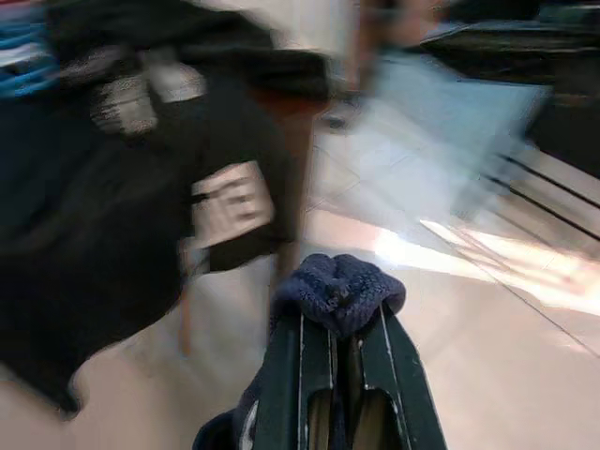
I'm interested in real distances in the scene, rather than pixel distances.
From the point at 473,263 to the point at 558,308 it is 25.8 cm.
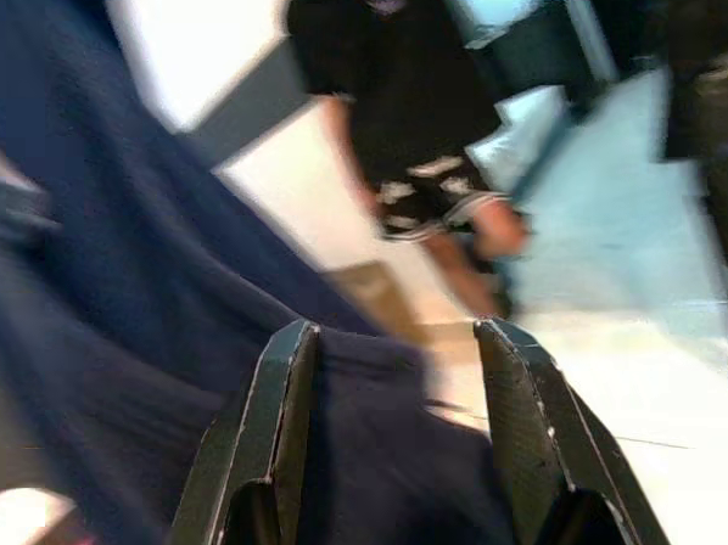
From the point at 712,56 to the point at 346,431 it is 105.8 cm.
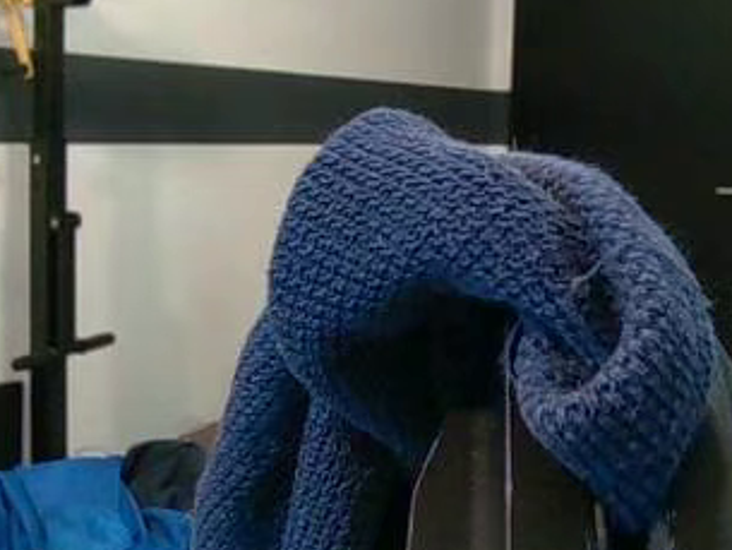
From the point at 346,359 to the point at 658,402 it is 2.8 cm.
